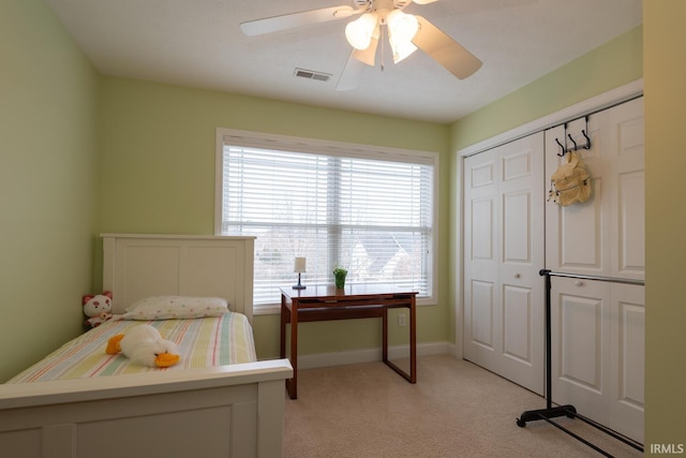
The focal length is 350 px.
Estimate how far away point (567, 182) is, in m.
2.324
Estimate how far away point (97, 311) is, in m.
2.398
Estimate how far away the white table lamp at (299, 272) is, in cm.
294.1
